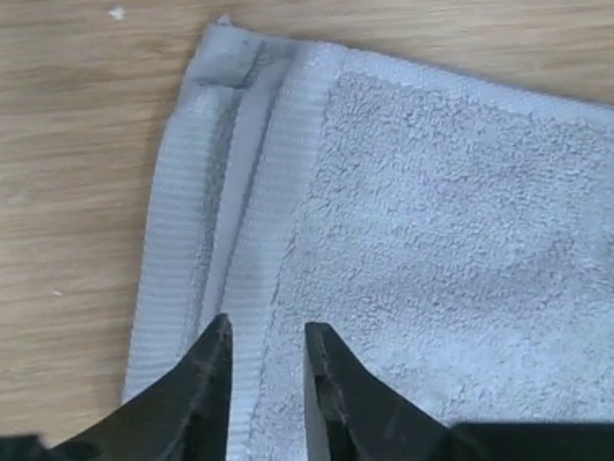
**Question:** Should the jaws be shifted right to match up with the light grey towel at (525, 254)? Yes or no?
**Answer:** yes

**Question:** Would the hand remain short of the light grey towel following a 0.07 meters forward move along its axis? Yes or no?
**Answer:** no

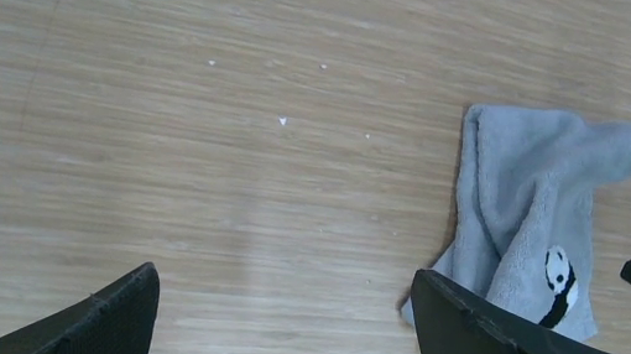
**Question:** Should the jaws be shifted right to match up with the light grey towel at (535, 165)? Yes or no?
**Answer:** yes

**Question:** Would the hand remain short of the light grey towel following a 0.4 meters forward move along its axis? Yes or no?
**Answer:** no

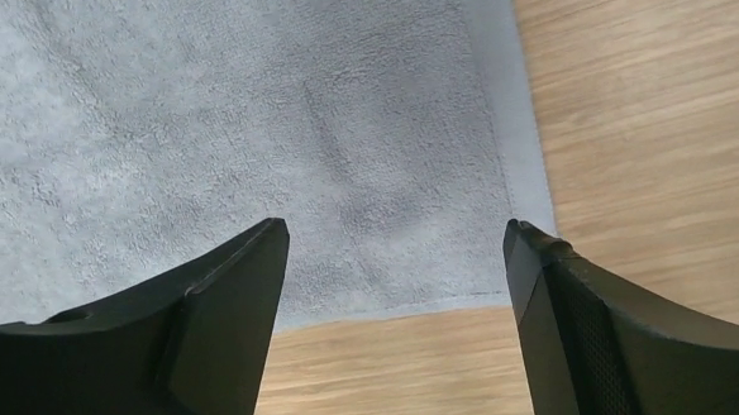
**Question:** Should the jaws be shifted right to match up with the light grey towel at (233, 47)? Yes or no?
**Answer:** no

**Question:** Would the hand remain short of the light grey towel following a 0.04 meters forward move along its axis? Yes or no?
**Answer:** yes

